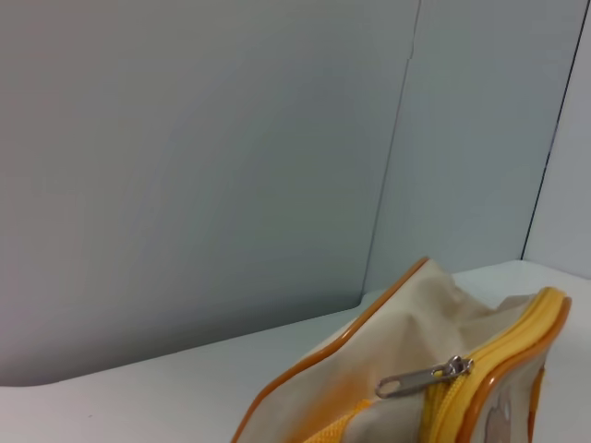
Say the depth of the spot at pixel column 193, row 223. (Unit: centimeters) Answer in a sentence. The depth of the spot at pixel column 193, row 223 is 45.0 cm.
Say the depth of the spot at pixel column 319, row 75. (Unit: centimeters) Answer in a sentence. The depth of the spot at pixel column 319, row 75 is 49.5 cm.
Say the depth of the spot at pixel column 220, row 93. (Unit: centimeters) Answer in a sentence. The depth of the spot at pixel column 220, row 93 is 43.3 cm.
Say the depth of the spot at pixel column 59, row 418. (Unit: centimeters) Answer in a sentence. The depth of the spot at pixel column 59, row 418 is 35.8 cm.
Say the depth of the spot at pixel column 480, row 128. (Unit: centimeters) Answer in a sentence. The depth of the spot at pixel column 480, row 128 is 70.7 cm.
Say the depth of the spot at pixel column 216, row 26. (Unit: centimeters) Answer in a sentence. The depth of the spot at pixel column 216, row 26 is 41.5 cm.
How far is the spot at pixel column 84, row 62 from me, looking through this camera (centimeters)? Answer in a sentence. Relative to the camera, the spot at pixel column 84, row 62 sits at a depth of 35.8 cm.
